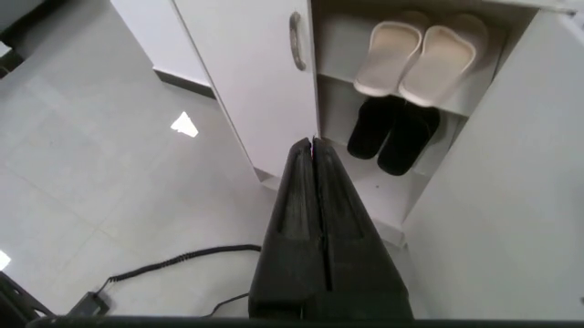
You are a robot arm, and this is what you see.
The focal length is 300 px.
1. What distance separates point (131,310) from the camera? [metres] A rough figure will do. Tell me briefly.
Approximately 0.87m.
